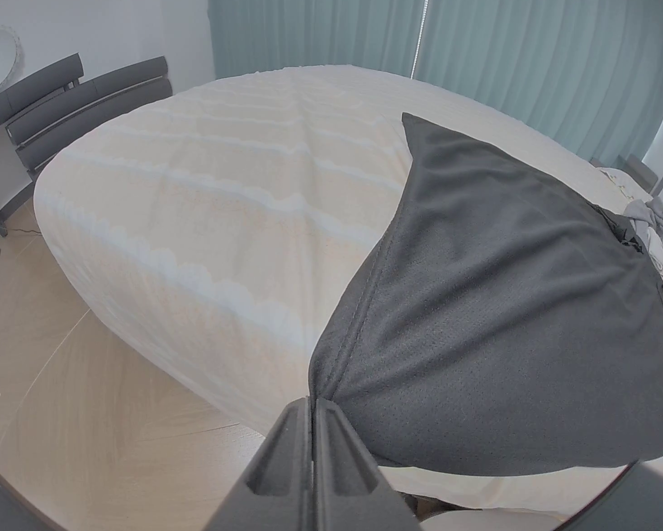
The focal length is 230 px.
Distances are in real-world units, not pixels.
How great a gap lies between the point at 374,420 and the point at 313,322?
2.08 inches

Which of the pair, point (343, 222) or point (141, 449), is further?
point (141, 449)

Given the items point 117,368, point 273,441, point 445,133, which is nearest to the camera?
point 273,441

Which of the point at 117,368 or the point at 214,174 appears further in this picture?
the point at 117,368

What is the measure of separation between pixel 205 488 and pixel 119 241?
47.0 centimetres

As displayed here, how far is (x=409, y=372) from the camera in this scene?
9.6 centimetres

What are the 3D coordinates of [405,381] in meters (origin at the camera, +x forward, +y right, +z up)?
(0.094, 0.033, -0.050)

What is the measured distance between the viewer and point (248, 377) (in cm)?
11.5

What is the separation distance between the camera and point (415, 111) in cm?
41.0

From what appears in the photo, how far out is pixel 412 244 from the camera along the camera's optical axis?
5.55 inches

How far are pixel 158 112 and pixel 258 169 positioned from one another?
30.9 cm

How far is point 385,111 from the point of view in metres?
0.373

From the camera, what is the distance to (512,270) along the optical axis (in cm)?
13.3

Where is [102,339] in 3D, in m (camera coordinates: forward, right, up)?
(0.430, -0.602, -0.186)

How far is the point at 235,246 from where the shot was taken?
0.431ft

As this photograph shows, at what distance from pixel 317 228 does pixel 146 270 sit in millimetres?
113

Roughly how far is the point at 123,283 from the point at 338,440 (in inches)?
6.78

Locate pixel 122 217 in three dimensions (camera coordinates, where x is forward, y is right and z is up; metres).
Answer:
(0.140, -0.160, 0.040)

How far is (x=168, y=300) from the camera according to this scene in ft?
0.391

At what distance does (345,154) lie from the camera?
22.2 cm

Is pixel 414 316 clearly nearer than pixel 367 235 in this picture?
Yes

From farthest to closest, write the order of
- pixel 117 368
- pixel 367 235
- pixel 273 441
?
1. pixel 117 368
2. pixel 367 235
3. pixel 273 441

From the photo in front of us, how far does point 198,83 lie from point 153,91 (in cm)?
43.6
